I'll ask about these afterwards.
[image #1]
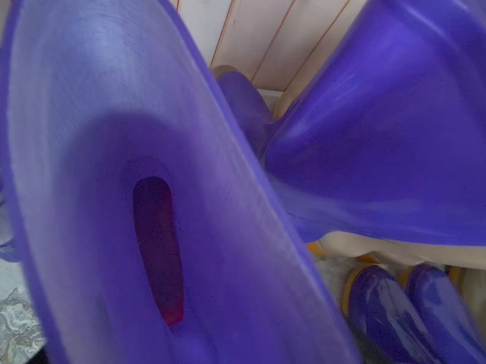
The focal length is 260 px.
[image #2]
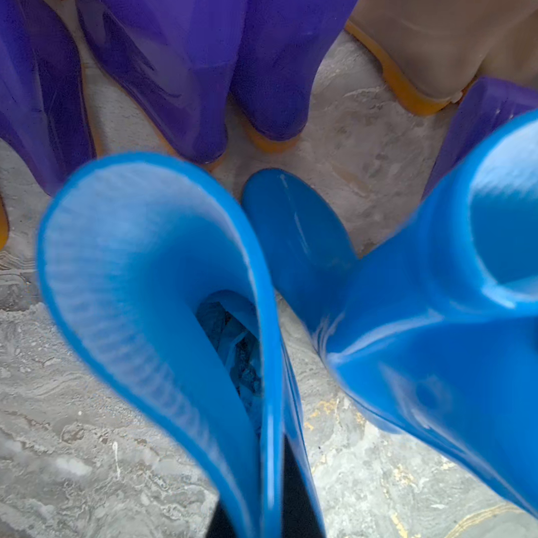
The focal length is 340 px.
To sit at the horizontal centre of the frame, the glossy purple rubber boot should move right.
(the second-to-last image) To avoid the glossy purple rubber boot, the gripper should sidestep left.
